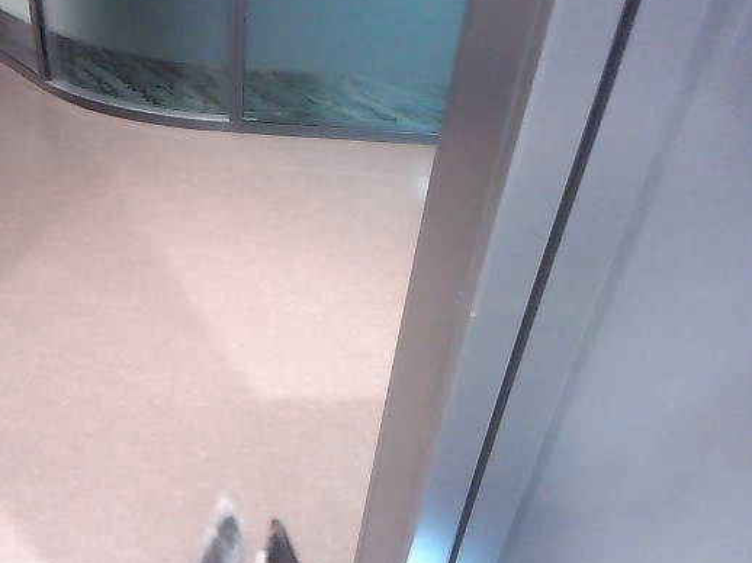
Q: you're the gripper. is the silver frame post at (447, 309) less than 500 mm from your fingertips?
A: yes
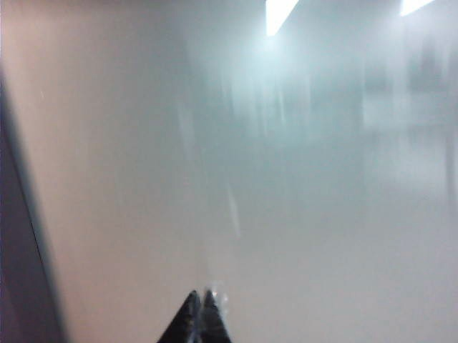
Q: you're the gripper. is the bright light strip at (278, 12) less than 400 mm from your fingertips?
A: yes
